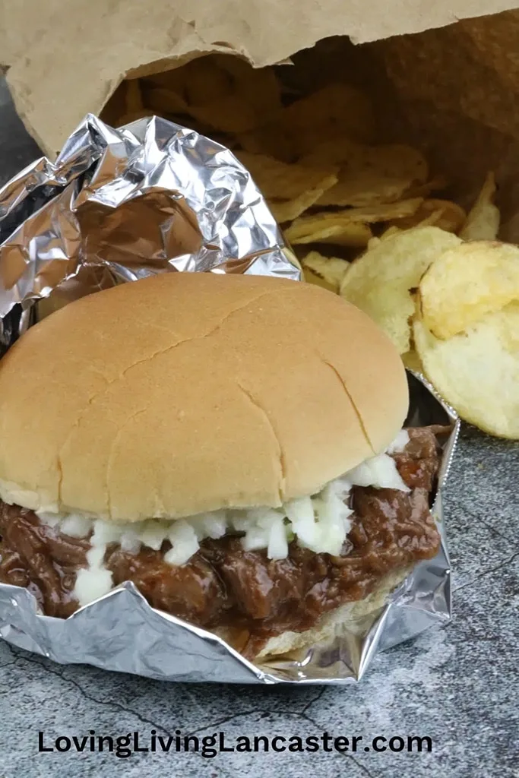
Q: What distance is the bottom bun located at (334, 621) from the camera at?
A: ~29.1cm
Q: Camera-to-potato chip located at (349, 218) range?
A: ~41.7cm
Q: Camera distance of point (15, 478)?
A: ~27.9cm
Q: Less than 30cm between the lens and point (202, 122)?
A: no
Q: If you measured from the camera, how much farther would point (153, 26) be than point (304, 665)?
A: ~4.6cm
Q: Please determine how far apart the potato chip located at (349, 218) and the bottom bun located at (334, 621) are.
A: ~17.0cm
